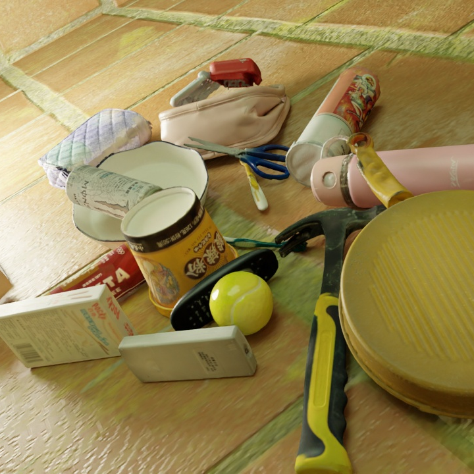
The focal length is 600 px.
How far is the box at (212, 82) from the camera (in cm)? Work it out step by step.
Edges: (170, 99), (261, 74)
Physical span ≈ 16.3 cm
Span in pixels = sqrt((261 - 170)^2 + (99 - 74)^2) = 94 px
Distance from the camera = focal length * physical span / span in pixels = 600 * 16.3 / 94 = 104.0 cm
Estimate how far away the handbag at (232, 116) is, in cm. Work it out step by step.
Edges: (160, 125), (289, 111)
Physical span ≈ 22.0 cm
Span in pixels = sqrt((289 - 160)^2 + (125 - 111)^2) = 130 px
Distance from the camera = focal length * physical span / span in pixels = 600 * 22.0 / 130 = 101.5 cm
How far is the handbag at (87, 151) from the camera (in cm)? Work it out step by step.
Edges: (44, 171), (143, 117)
Physical span ≈ 21.1 cm
Span in pixels = sqrt((143 - 44)^2 + (171 - 117)^2) = 113 px
Distance from the camera = focal length * physical span / span in pixels = 600 * 21.1 / 113 = 112.0 cm
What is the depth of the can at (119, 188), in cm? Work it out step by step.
Edges: (69, 171), (149, 196)
Physical span ≈ 11.2 cm
Span in pixels = sqrt((149 - 69)^2 + (196 - 171)^2) = 84 px
Distance from the camera = focal length * physical span / span in pixels = 600 * 11.2 / 84 = 80.0 cm
